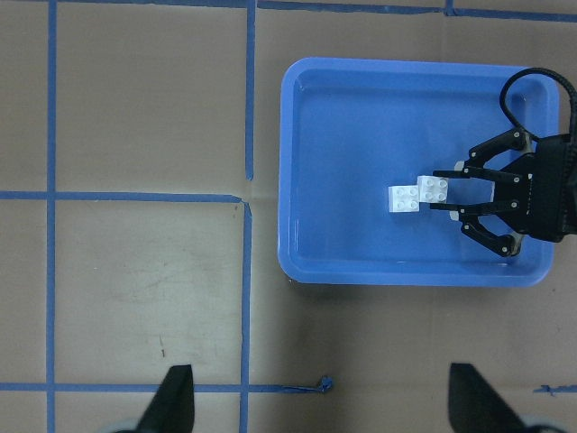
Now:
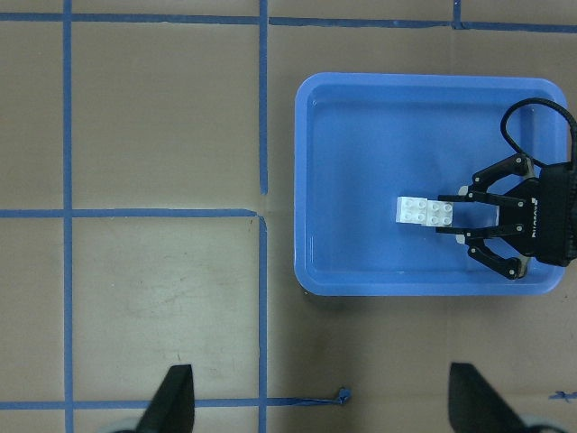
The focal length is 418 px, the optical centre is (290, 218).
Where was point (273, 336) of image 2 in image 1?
[256, 322]
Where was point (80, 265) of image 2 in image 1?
[63, 248]
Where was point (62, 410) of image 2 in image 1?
[44, 392]
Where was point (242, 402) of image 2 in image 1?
[223, 388]
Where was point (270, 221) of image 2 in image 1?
[255, 207]
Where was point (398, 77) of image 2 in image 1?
[387, 62]
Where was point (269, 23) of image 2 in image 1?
[257, 6]
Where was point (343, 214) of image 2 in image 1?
[329, 201]
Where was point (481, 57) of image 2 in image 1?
[473, 44]
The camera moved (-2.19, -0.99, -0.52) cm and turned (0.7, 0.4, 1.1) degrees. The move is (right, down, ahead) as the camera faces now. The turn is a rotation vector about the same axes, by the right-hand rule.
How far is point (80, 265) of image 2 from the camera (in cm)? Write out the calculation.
In image 1: (63, 248)
Lens distortion: small
Corrected for the turn = (63, 248) rotated by (-0.7, -0.4, -1.1) degrees = (60, 258)
Parallax in x = 60 − 80 = -20 px
Pixels from centre = 60 − 290 = -230 px
Depth = (focal length × move right − pixels from centre × move ahead) ÷ parallax = (418 × (-2.19) − (-230) × (-0.52)) ÷ (-20) = (-915.42 − 119.6) ÷ (-20) = -1035.02 ÷ (-20) = 51.8 cm
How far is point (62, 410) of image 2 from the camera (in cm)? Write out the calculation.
In image 1: (44, 392)
Lens distortion: small
Corrected for the turn = (44, 392) rotated by (-0.7, -0.4, -1.1) degrees = (42, 404)
Parallax in x = 42 − 62 = -20 px
Pixels from centre = 42 − 290 = -248 px
Depth = (focal length × move right − pixels from centre × move ahead) ÷ parallax = (418 × (-2.19) − (-248) × (-0.52)) ÷ (-20) = (-915.42 − 128.96) ÷ (-20) = -1044.38 ÷ (-20) = 52.2 cm
